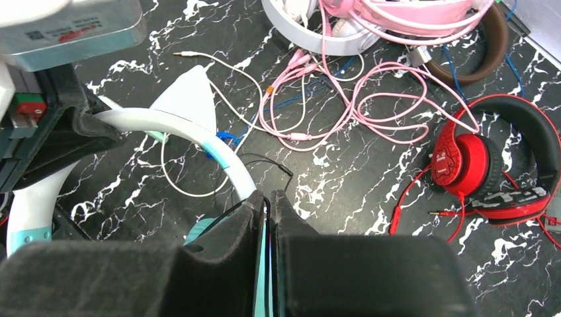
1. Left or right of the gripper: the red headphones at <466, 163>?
right
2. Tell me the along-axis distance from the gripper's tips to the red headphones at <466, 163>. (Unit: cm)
around 14.7 cm
